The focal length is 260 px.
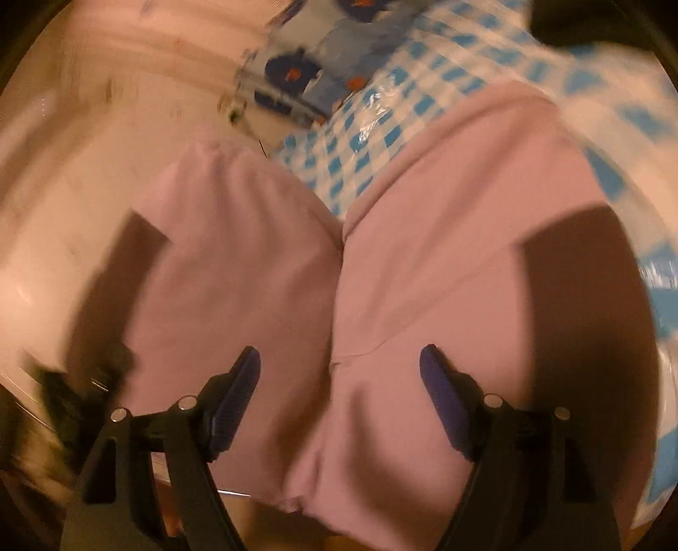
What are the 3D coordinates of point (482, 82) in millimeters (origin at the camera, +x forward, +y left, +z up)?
(325, -264, 375)

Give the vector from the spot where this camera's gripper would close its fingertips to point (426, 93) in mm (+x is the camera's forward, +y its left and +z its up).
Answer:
(368, -212, 505)

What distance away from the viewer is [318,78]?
897 mm

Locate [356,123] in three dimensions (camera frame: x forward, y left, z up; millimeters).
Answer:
(739, -54, 521)

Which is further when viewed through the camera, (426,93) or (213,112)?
(213,112)

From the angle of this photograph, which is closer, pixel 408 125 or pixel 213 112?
pixel 408 125

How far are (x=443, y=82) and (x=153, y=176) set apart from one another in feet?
4.401

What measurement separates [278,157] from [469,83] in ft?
2.844

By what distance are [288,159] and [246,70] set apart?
50.4cm

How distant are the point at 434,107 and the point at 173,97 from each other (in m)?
1.497

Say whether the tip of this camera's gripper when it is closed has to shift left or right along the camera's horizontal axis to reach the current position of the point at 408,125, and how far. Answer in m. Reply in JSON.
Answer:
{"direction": "right", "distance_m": 0.161}

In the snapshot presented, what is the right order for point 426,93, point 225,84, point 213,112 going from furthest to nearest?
point 213,112 → point 225,84 → point 426,93

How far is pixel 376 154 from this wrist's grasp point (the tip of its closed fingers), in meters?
0.606

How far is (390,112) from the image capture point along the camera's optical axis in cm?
63.5

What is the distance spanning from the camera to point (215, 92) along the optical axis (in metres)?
1.020

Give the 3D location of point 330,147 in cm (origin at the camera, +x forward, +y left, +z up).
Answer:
(86.0, 3.5, 49.5)

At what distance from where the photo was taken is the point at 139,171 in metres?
0.975

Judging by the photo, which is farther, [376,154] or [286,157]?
[286,157]

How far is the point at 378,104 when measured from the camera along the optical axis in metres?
0.671

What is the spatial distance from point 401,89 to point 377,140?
197mm

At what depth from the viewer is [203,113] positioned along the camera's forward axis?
3.693 ft

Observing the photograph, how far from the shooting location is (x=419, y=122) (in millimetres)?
489

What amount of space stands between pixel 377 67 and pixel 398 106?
46.3 cm

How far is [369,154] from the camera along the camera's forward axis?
2.098 ft

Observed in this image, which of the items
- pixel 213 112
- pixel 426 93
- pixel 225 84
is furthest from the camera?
pixel 213 112

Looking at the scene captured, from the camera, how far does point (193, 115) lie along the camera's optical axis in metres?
1.132
